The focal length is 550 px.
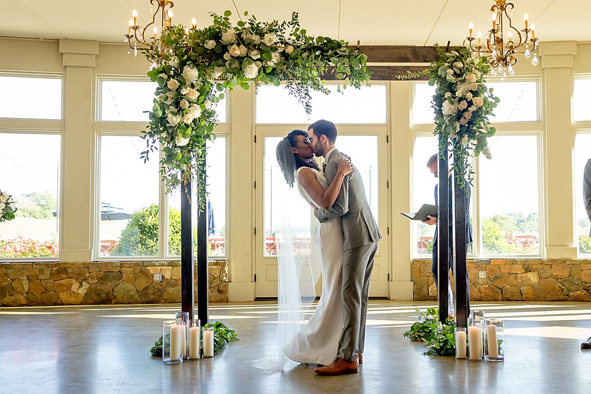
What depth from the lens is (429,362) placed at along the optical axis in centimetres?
387

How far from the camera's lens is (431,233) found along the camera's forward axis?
7.46 m

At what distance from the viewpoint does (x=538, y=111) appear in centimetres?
742

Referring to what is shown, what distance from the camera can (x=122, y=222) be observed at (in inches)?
289

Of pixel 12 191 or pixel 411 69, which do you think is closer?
pixel 411 69

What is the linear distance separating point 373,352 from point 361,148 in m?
3.80

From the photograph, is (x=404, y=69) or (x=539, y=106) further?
(x=539, y=106)

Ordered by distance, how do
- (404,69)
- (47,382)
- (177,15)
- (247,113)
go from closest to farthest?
(47,382) → (404,69) → (177,15) → (247,113)

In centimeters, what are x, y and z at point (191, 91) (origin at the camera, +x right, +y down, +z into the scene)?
(-71, -72, 372)

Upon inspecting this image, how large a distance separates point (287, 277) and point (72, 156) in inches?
182

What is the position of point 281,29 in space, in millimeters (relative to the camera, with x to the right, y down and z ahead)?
(-96, -1159, 3766)

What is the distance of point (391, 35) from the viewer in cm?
698

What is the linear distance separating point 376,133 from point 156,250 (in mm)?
3379

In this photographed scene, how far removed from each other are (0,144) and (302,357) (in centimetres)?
558

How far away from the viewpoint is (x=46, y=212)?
7258 millimetres

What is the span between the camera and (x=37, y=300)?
7.02 metres

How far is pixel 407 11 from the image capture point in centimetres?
618

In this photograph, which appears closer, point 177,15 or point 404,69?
point 404,69

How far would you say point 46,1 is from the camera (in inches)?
233

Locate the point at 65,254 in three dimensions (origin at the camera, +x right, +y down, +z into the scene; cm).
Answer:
(-300, 75, 712)

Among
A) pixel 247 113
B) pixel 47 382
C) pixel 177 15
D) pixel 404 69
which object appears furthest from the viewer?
pixel 247 113

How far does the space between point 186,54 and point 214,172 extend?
12.2 ft

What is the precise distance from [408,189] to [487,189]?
111cm
